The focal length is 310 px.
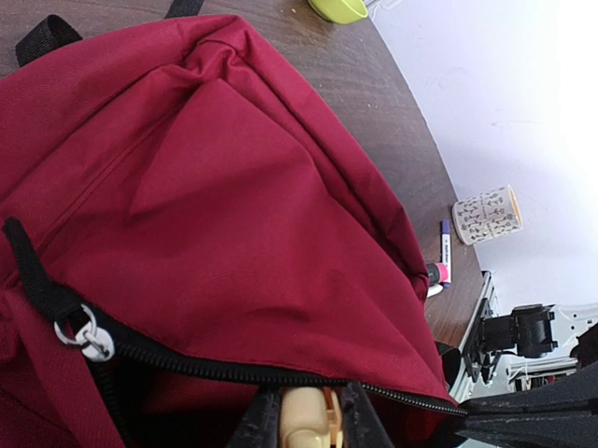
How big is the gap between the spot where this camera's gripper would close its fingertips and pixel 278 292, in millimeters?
48

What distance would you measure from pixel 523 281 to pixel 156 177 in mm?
764

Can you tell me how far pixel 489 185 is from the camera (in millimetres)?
612

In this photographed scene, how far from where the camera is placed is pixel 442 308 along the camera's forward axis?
0.409 meters

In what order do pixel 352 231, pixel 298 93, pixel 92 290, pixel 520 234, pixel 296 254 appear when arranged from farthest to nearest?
pixel 520 234
pixel 352 231
pixel 298 93
pixel 296 254
pixel 92 290

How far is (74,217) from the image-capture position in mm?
112

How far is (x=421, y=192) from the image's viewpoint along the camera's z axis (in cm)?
45.9

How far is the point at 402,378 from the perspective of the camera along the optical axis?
0.333ft

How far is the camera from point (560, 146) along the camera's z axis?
49.1 cm

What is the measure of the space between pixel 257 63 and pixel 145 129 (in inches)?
2.84

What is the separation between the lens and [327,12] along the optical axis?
386mm

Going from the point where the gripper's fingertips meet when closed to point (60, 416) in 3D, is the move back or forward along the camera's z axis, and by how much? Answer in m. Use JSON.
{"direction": "back", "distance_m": 0.039}

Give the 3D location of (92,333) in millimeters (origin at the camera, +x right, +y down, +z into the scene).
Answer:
(-58, 27, 68)

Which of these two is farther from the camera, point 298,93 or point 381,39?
point 381,39

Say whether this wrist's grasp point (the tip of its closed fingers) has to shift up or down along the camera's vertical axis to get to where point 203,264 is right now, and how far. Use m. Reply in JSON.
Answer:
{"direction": "up", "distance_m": 0.042}

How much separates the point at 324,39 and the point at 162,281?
1.363ft

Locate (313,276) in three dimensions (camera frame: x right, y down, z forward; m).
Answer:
(0.003, 0.021, 0.155)

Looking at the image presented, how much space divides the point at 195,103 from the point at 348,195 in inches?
4.93

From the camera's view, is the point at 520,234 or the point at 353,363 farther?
the point at 520,234

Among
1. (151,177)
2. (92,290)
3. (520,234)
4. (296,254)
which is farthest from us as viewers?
(520,234)

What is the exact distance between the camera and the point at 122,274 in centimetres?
9.0

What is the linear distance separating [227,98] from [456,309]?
44.8 cm

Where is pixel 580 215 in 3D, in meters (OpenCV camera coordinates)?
(0.585, -0.039, 0.498)

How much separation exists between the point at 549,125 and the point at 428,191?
1.126 feet

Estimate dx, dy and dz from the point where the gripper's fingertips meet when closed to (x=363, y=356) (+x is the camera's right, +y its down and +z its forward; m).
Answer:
(0.019, -0.009, 0.013)

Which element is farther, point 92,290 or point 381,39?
point 381,39

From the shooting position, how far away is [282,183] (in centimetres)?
15.9
